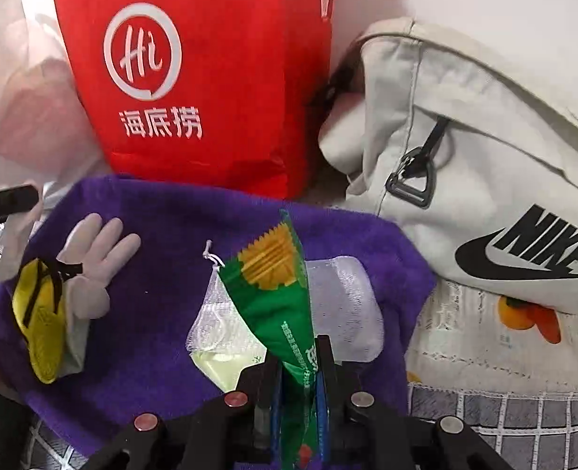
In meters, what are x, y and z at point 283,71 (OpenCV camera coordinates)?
(-0.004, -0.105, 0.165)

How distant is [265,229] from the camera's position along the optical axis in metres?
0.229

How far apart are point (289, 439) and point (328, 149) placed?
0.195 m

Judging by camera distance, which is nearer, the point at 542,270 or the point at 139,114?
the point at 542,270

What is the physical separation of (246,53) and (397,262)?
16.8cm

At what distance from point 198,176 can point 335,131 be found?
0.123 metres

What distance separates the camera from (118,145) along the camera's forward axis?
0.837 ft

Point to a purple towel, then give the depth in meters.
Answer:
(160, 240), 0.239 meters

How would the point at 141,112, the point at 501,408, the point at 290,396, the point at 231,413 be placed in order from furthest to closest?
the point at 141,112 > the point at 501,408 > the point at 290,396 > the point at 231,413

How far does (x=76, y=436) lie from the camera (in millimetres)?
117

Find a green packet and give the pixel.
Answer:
(279, 297)

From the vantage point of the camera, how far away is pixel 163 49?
0.539 ft

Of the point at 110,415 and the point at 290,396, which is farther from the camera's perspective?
the point at 110,415

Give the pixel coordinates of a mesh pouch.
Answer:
(340, 306)

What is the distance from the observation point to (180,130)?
21.6cm

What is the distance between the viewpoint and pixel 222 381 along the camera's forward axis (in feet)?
0.471

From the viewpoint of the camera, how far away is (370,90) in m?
0.173

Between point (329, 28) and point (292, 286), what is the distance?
0.236 metres

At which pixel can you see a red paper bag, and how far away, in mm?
[199, 70], 173 mm

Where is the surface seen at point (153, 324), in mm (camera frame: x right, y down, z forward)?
(-100, 63, 188)

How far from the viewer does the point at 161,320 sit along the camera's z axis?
191mm
